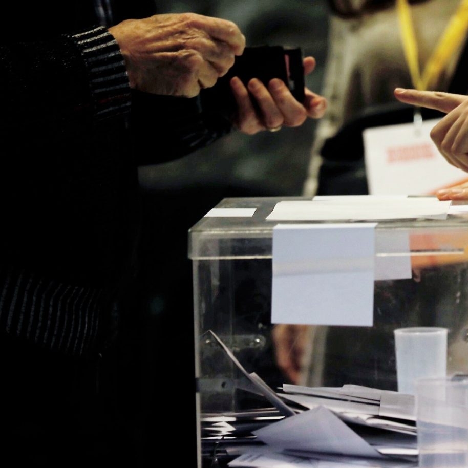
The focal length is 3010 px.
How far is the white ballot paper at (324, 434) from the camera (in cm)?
344.5
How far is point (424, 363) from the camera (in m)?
3.479
